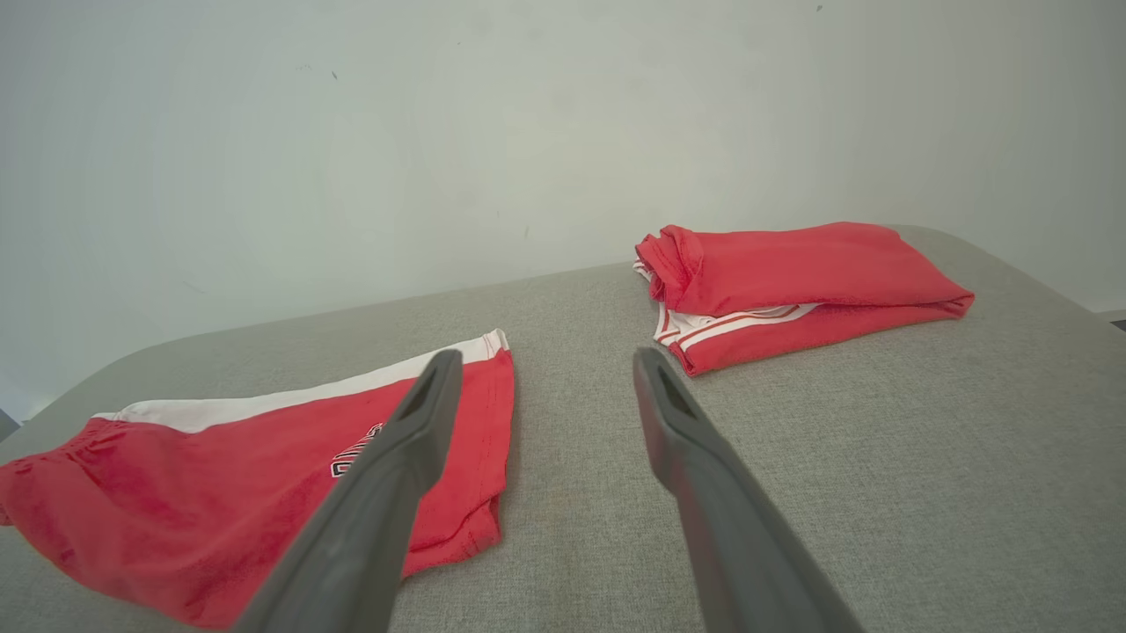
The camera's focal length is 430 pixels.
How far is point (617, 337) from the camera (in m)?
0.324
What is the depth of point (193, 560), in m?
0.200
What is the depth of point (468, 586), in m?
0.199
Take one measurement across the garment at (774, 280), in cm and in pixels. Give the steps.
Physical size: about 19.6 cm
Opposite edges: (659, 305), (915, 250)
Size in the image = sqrt((915 - 659)^2 + (305 - 250)^2) = 262 px
